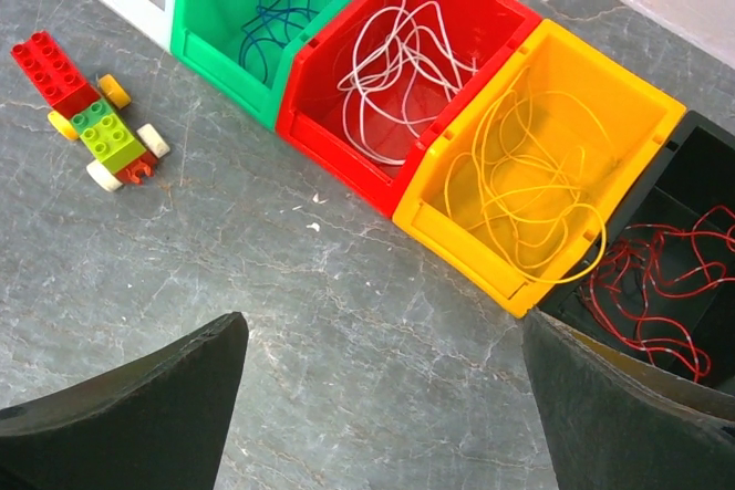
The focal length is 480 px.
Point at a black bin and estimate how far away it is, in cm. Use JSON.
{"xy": [707, 171], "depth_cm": 34.7}
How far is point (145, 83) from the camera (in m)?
0.432
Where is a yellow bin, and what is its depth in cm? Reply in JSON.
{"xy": [537, 159], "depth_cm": 40.2}
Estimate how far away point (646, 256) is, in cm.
37.8
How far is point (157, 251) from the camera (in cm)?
39.0
